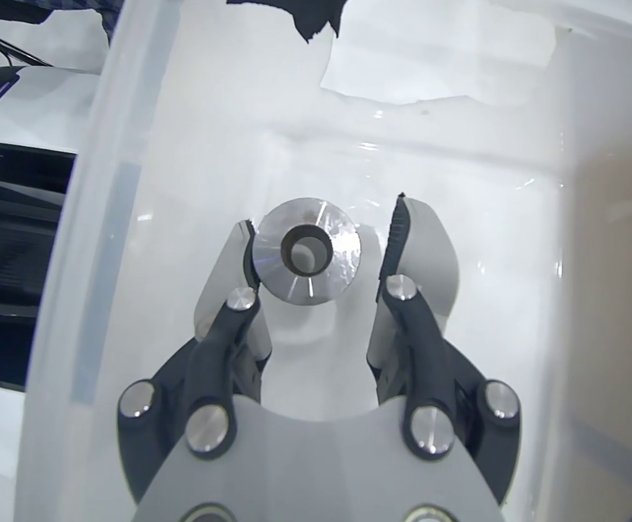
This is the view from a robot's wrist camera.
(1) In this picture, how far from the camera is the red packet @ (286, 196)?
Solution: not in the image
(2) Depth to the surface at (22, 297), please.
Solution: 17.5in
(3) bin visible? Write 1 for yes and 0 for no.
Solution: 1
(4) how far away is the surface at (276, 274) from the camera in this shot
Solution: 4.0in
